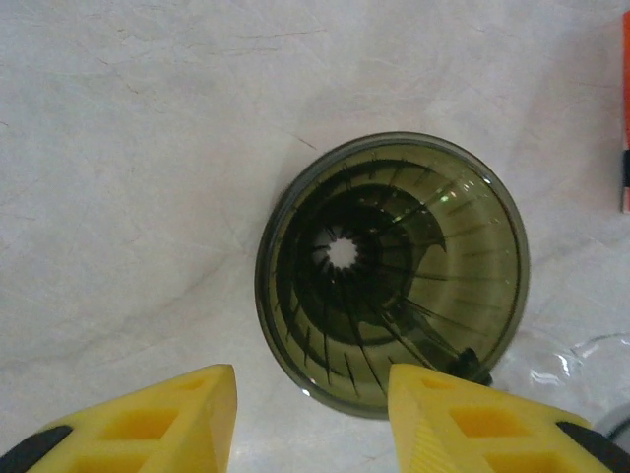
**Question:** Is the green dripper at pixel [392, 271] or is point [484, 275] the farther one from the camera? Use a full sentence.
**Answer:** Depth comparison of the green dripper at pixel [392, 271] and point [484, 275]: the farther is the green dripper at pixel [392, 271].

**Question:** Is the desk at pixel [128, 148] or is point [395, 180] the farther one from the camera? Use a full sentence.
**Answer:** Depth comparison of the desk at pixel [128, 148] and point [395, 180]: the farther is the desk at pixel [128, 148].

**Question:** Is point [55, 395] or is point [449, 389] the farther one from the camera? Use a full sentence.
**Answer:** Depth comparison of point [55, 395] and point [449, 389]: the farther is point [55, 395].

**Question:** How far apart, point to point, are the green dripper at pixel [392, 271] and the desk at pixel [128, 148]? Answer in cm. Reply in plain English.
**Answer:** Straight-line distance, the green dripper at pixel [392, 271] to the desk at pixel [128, 148]: 14.9 centimeters.

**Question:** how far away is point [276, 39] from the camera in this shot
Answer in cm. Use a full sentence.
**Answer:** Measured from the camera, point [276, 39] is 20.3 centimeters away.

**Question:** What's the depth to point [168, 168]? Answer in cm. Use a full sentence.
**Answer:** From the lens, point [168, 168] is about 19.9 centimeters away.

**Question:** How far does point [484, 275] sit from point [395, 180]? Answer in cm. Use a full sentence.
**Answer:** Point [395, 180] and point [484, 275] are 5.5 centimeters apart.

